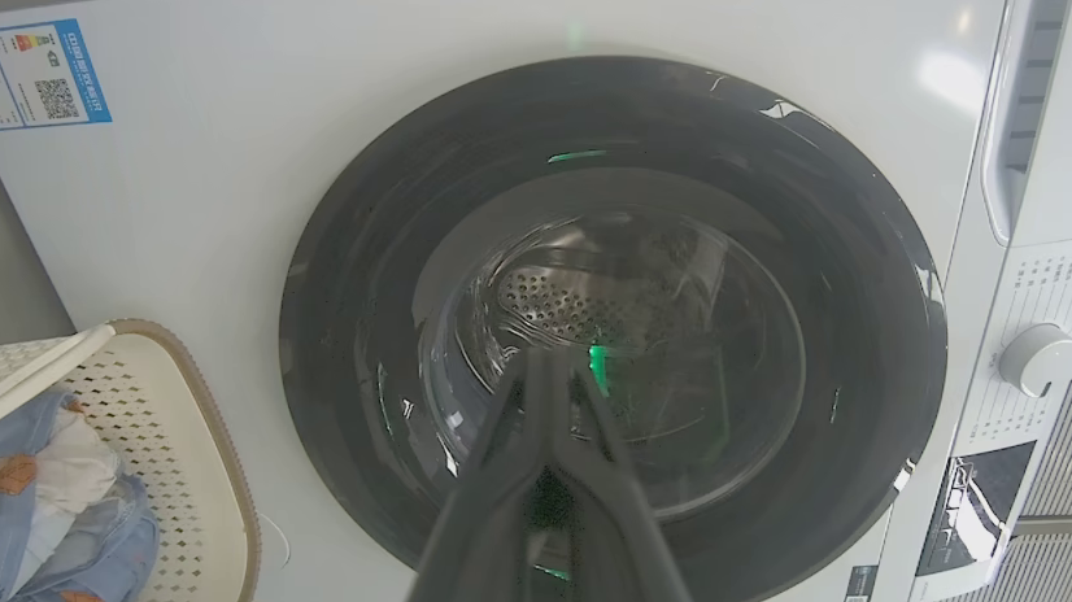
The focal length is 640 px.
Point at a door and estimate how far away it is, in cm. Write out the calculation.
Location: (345, 343)
Opposite edges: (289, 271), (939, 379)
Apparent size = sqrt((939 - 289)^2 + (379 - 271)^2) = 659 px
Actual size ≈ 45.6 cm
Distance from the camera = focal length * actual size / apparent size = 640 * 45.6 / 659 = 44.3 cm
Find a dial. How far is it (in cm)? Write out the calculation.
Location: (1038, 360)
Opposite edges: (1012, 338), (1069, 382)
Apparent size = sqrt((1069 - 1012)^2 + (382 - 338)^2) = 72 px
Actual size ≈ 5.7 cm
Distance from the camera = focal length * actual size / apparent size = 640 * 5.7 / 72 = 50.7 cm
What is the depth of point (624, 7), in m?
0.383
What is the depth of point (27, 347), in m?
0.417
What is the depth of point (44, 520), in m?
0.416
